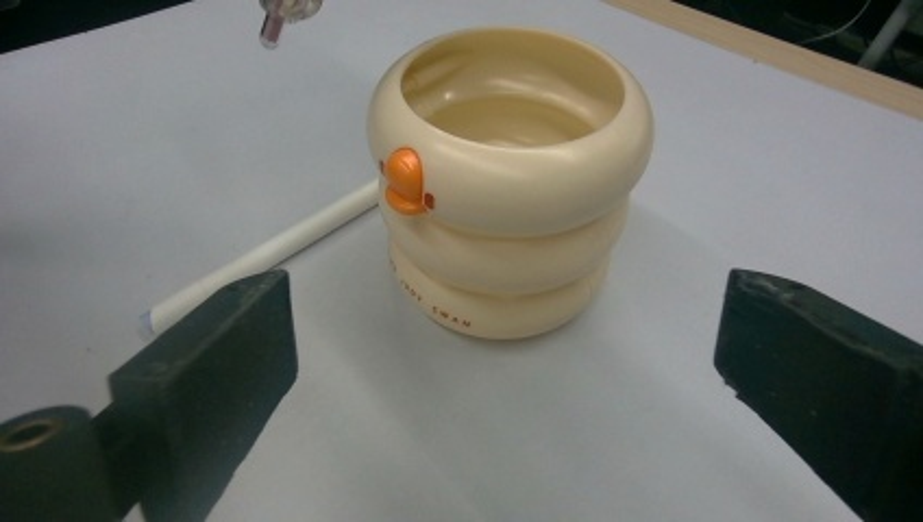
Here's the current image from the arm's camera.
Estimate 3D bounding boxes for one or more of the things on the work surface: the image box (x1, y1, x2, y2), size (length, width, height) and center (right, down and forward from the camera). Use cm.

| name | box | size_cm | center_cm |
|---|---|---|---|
| cream ribbed cup | [368, 28, 653, 339] | [9.2, 9.0, 9.8] | [1.5, -2.6, 19.5] |

